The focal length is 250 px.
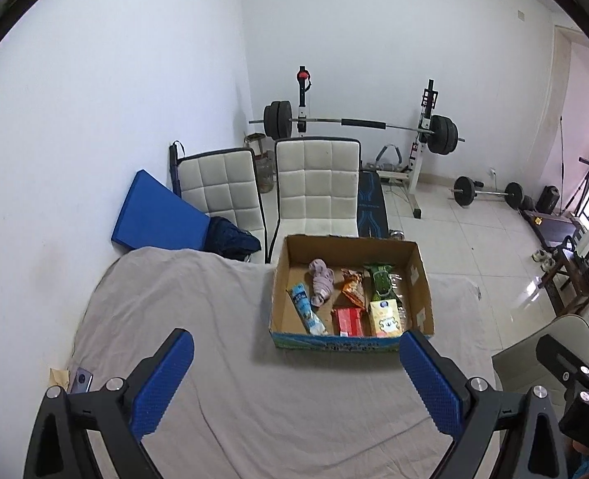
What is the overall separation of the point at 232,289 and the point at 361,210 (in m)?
1.277

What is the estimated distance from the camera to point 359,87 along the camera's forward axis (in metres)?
1.763

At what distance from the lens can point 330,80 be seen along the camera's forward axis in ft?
5.784

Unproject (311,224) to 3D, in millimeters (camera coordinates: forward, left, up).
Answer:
(1255, -83, 74)

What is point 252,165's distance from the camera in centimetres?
106.2

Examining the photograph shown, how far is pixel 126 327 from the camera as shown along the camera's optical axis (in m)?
0.537

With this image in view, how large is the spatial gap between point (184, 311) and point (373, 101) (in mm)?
2054

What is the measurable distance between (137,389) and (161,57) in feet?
3.978

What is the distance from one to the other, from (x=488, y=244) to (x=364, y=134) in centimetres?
140.4

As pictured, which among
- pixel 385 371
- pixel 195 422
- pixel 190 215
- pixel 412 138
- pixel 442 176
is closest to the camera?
pixel 195 422

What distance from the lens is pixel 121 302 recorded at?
0.586 metres

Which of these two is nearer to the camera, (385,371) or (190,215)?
(385,371)

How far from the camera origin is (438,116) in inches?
59.17

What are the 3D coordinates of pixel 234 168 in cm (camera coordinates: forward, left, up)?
(106.7, 26.4, 31.5)

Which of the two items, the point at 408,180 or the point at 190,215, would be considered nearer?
the point at 190,215

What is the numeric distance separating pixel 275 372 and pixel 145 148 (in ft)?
2.994

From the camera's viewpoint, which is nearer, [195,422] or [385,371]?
[195,422]

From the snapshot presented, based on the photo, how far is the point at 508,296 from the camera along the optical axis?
127.8cm

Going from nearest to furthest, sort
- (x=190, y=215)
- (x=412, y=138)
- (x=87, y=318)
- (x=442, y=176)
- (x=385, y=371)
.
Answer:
(x=385, y=371), (x=87, y=318), (x=190, y=215), (x=412, y=138), (x=442, y=176)

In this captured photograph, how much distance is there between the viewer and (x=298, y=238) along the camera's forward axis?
611mm

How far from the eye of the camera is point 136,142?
0.767m

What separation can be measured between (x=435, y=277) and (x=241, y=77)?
193.0 centimetres

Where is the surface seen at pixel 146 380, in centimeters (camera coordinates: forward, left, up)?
(6.8, 5.3, -4.9)
